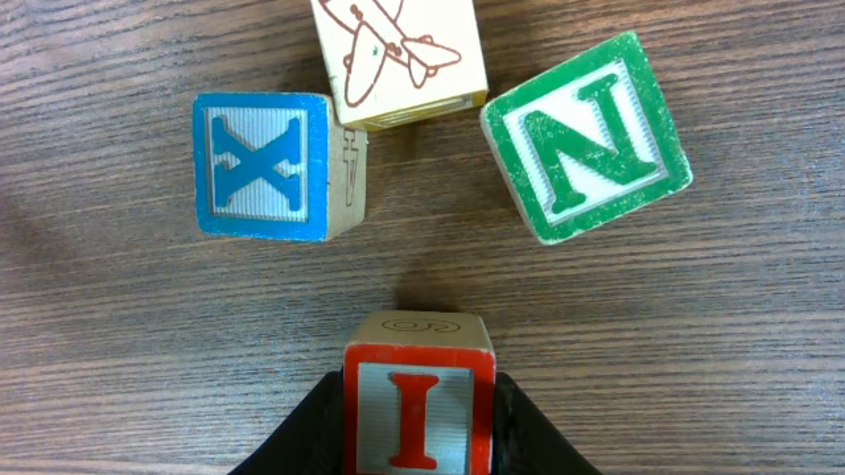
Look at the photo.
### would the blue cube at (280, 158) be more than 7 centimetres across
no

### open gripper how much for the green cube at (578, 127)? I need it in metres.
Maybe 0.030 metres.

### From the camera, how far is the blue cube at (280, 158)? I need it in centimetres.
Approximately 8.6 centimetres.

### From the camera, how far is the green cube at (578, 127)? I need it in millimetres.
Around 78 millimetres.

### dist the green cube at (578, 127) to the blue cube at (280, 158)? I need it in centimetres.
Close to 5.8 centimetres.

